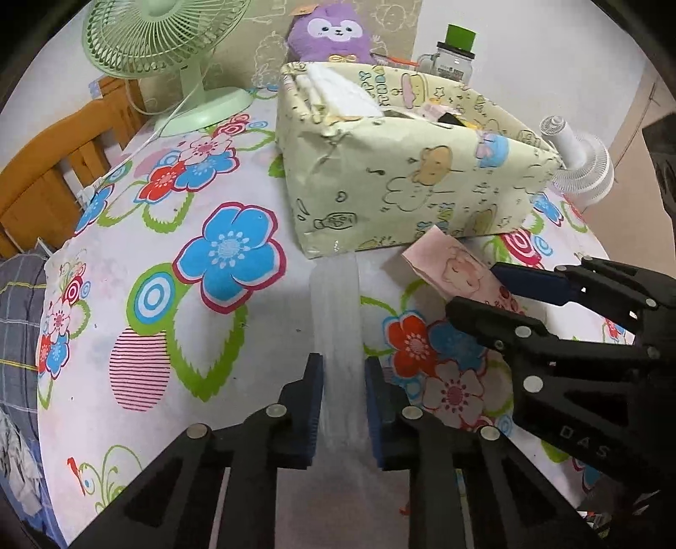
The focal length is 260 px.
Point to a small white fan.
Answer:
(579, 164)

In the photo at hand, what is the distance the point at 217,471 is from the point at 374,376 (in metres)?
0.072

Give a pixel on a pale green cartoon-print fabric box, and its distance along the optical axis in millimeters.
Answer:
(405, 168), 109 millimeters

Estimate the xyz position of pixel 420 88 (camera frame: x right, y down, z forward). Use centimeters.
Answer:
(8.1, -21.2, 19.3)

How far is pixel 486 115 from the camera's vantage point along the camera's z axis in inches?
7.03

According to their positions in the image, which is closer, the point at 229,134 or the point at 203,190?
the point at 203,190

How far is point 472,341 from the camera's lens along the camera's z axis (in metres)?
0.153

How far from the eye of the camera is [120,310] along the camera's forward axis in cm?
14.2

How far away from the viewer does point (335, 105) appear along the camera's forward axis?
10.7 cm

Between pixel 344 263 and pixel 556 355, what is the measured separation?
4.53 inches

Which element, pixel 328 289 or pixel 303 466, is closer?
pixel 303 466

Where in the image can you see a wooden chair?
(35, 196)

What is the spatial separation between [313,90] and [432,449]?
0.173 meters

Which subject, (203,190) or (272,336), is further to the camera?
(203,190)

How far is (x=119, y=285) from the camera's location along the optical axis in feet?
0.497

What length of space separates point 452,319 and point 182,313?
0.537 feet

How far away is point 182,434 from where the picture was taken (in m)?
0.063

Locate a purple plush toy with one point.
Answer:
[334,33]

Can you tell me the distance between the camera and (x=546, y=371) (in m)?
0.068

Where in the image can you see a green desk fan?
[169,46]

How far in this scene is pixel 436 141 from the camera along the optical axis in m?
0.098

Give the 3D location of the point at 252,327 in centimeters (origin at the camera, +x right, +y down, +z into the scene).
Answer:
(-5.3, 1.9, 14.8)
